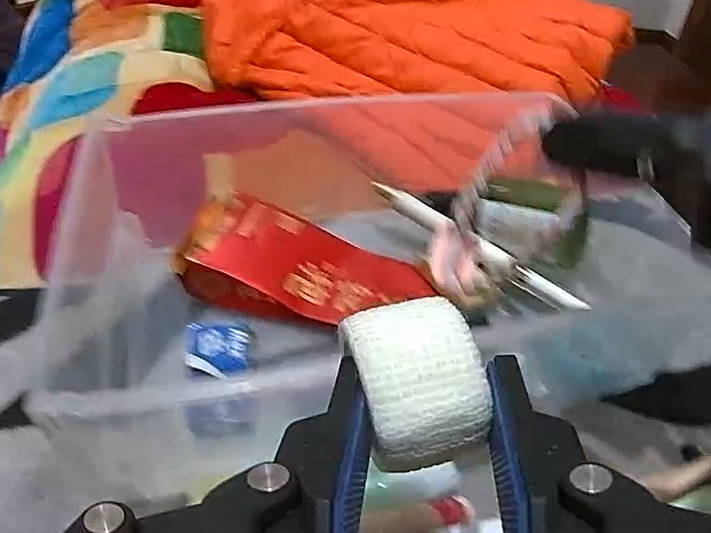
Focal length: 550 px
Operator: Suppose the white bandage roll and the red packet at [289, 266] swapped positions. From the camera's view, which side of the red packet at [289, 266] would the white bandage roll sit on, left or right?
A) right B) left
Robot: B) left
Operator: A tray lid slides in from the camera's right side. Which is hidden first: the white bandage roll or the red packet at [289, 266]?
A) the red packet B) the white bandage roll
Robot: B) the white bandage roll
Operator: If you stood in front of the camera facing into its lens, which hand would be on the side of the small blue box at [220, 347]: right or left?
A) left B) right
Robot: B) right
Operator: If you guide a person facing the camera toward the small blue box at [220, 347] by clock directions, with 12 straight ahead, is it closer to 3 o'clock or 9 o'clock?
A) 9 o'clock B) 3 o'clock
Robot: B) 3 o'clock
